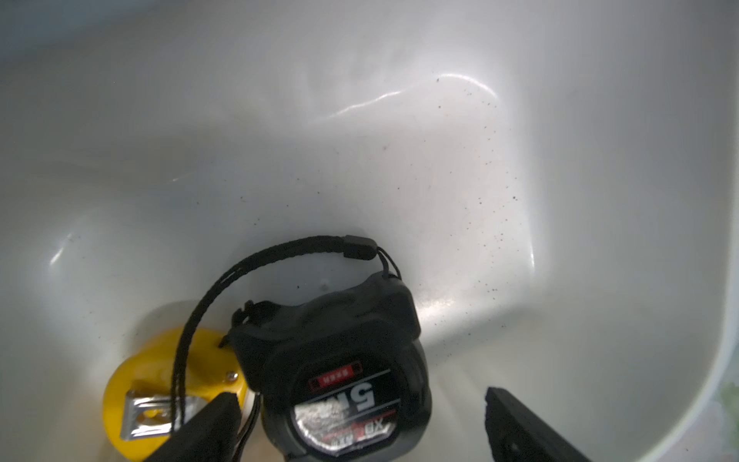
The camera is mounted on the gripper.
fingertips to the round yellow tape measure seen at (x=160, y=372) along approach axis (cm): 0.9
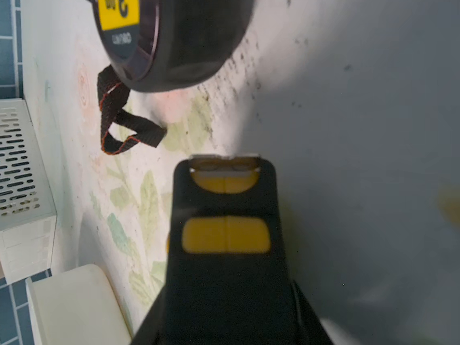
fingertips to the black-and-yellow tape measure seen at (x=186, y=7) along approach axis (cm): 1.8
